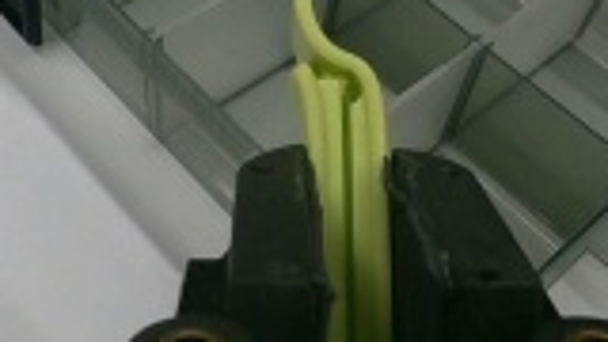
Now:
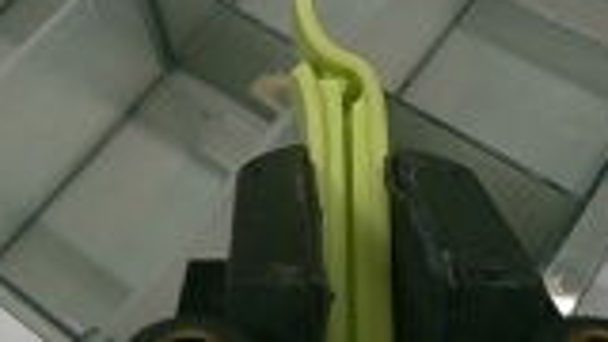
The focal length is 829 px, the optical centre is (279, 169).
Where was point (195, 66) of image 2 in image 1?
[349, 40]
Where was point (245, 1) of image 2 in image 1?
[388, 8]
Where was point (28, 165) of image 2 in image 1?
[218, 71]
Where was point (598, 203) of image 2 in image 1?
out of view
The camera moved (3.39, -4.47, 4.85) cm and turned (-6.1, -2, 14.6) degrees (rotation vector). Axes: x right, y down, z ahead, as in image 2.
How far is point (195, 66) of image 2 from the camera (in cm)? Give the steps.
Same point in image 1: (349, 40)
Lens distortion: small
With the camera's turn undone = (349, 40) rotated by (6.1, 2, -14.6) degrees = (333, -70)
Parallax in x = 333 - 195 = 138 px
Pixels from centre = 333 - 279 = 54 px
Depth = (focal length * move right - pixels from centre * move ahead) / parallax = (829 * 3.39 - 54 * 4.85) / 138 = (2810.31 - 261.9) / 138 = 2548.41 / 138 = 18.5 cm
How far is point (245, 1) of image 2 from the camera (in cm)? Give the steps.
Same point in image 1: (388, 8)
Lens distortion: small
With the camera's turn undone = (388, 8) rotated by (6.1, 2, -14.6) degrees = (364, -113)
Parallax in x = 364 - 245 = 119 px
Pixels from centre = 364 - 279 = 85 px
Depth = (focal length * move right - pixels from centre * move ahead) / parallax = (829 * 3.39 - 85 * 4.85) / 119 = (2810.31 - 412.25) / 119 = 2398.06 / 119 = 20.2 cm
